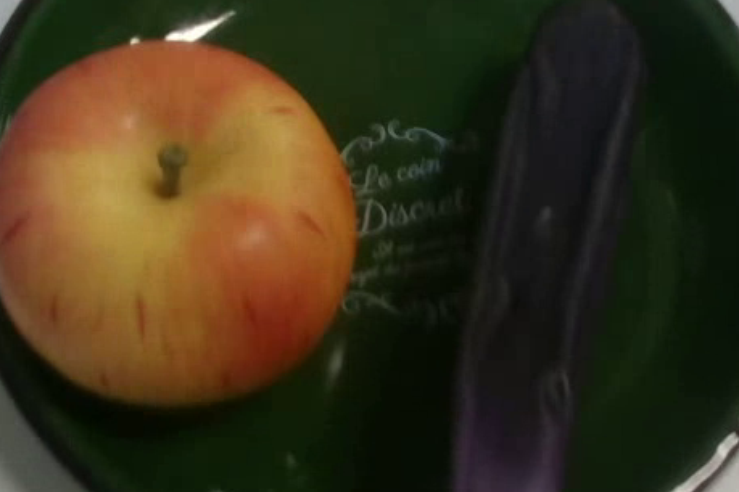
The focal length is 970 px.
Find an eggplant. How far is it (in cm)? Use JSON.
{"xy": [559, 182], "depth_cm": 24.5}
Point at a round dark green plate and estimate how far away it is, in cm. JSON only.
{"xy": [403, 58], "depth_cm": 30.2}
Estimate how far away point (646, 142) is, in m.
0.298
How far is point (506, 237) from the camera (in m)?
0.239
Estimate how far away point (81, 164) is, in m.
0.201
